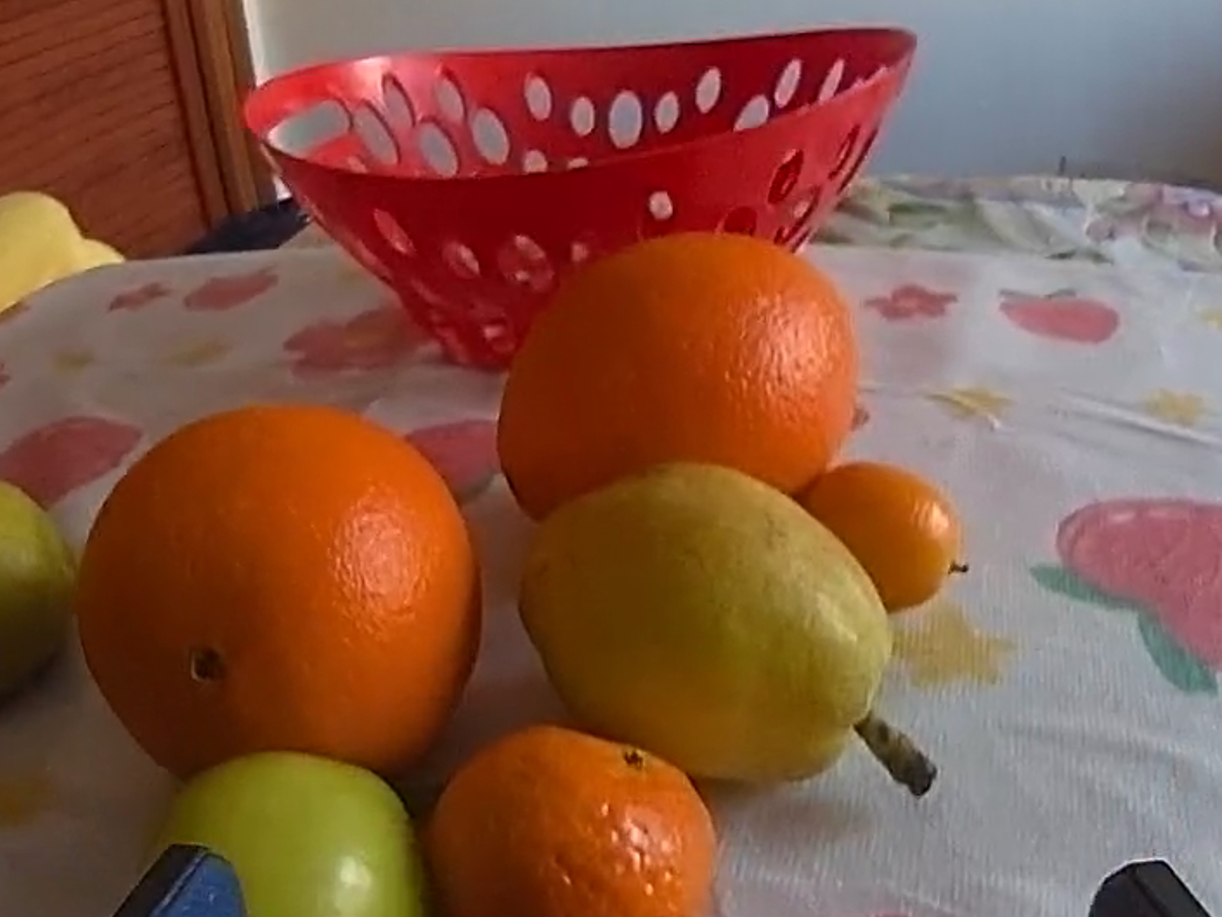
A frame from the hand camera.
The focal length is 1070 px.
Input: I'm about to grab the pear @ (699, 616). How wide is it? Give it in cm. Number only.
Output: 6.8
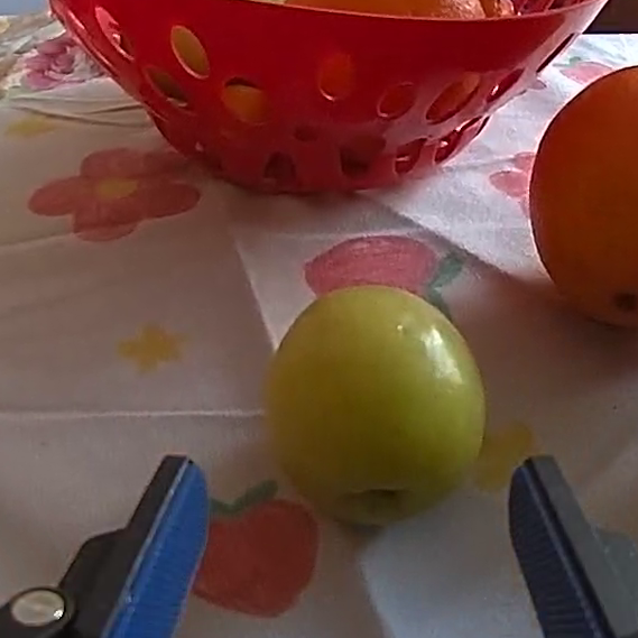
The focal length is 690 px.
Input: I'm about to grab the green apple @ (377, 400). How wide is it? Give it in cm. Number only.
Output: 4.7
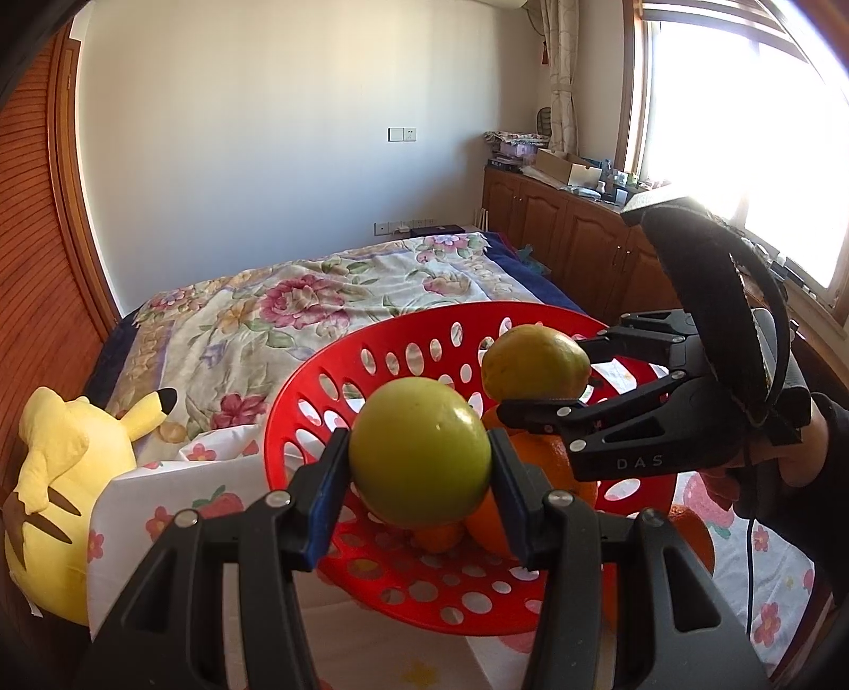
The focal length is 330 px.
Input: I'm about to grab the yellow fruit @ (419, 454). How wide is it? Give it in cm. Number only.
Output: 4.5
